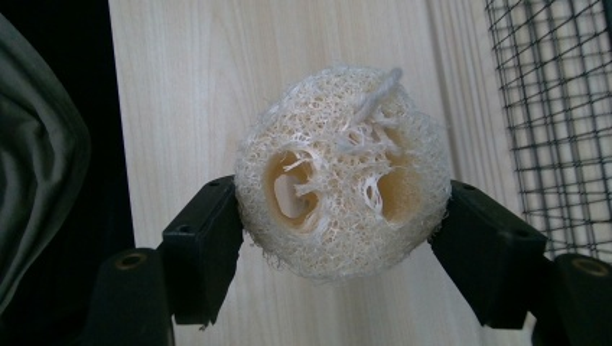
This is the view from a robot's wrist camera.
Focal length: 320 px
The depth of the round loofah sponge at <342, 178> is 8 cm.
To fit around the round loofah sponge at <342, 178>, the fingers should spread 6 cm.
